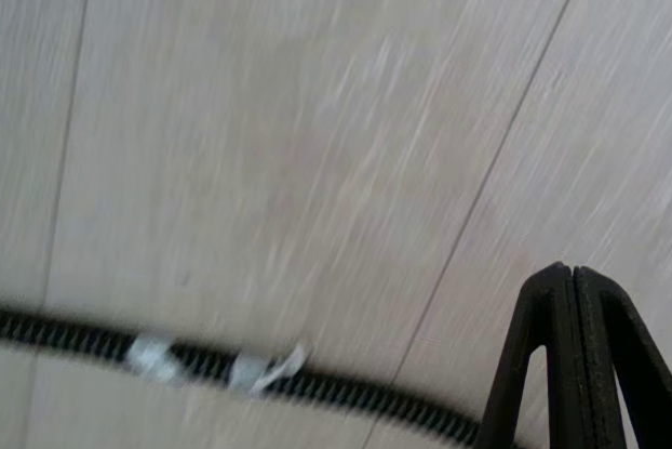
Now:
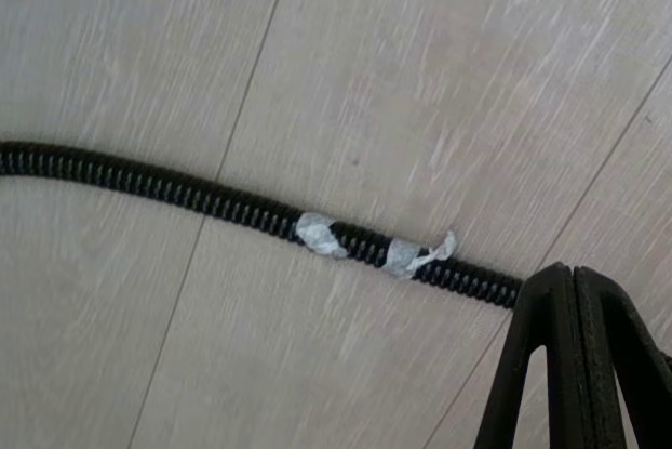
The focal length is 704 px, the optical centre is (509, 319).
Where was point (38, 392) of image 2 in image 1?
out of view
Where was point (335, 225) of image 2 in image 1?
[174, 346]
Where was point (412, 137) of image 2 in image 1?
[241, 249]
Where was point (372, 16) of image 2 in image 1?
[173, 130]
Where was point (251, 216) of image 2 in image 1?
[85, 345]
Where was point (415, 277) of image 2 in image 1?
[269, 390]
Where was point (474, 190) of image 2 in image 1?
[318, 297]
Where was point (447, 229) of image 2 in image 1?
[296, 339]
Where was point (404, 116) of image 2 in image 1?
[228, 228]
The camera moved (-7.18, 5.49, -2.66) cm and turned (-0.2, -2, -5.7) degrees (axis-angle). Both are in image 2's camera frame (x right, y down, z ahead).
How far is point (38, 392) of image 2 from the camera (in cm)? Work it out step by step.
Match in image 1: out of view, so can't triangulate
Depth: about 54.8 cm
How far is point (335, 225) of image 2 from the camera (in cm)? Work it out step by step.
Match in image 1: (174, 346)
Lens distortion: small
Corrected for the turn = (174, 346) rotated by (0.2, 2, 5.7) degrees = (203, 311)
Disparity in x = 203 - 335 = -132 px
Pixels from centre = 203 - 509 = -306 px
Depth = (focal length * move right - pixels from centre * move ahead) / disparity = (704 * (-7.18) - (-306) * (-2.66)) / (-132) = (-5054.72 - 813.96) / (-132) = -5868.68 / (-132) = 44.5 cm
